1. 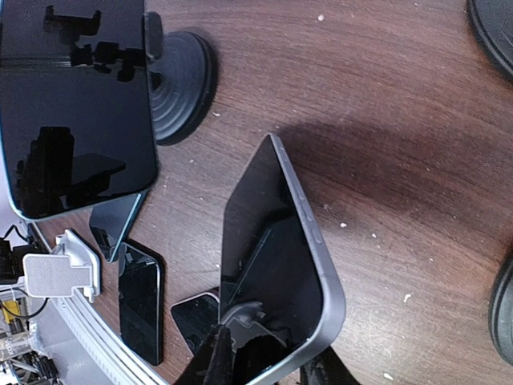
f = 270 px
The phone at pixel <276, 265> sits 1.1 inches from the gripper's fingertips.
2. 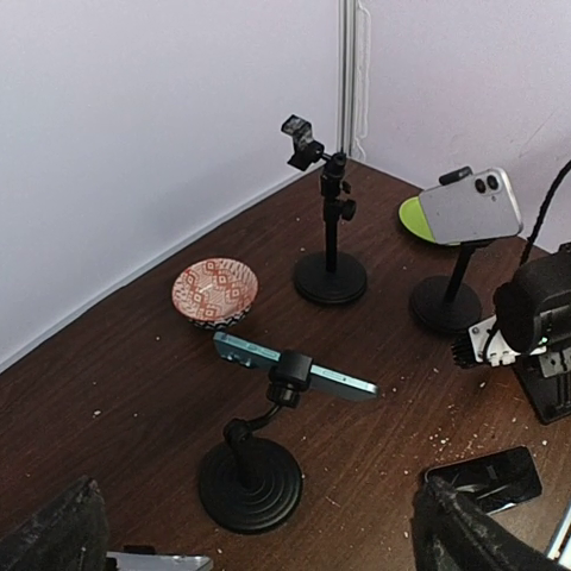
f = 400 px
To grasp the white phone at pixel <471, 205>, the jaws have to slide right.
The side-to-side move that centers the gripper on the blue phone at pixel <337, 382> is 2.5 inches to the right.
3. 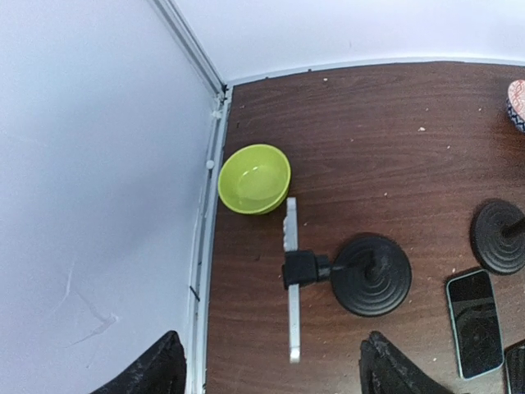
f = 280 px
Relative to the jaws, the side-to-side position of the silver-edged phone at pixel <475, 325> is 10.9 inches to the right.
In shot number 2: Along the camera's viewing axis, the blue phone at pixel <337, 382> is 12.3 inches out.
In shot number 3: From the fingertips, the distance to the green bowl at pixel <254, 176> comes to 14.6 inches.
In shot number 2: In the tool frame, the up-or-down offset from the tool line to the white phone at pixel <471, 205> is 0.8 inches up.
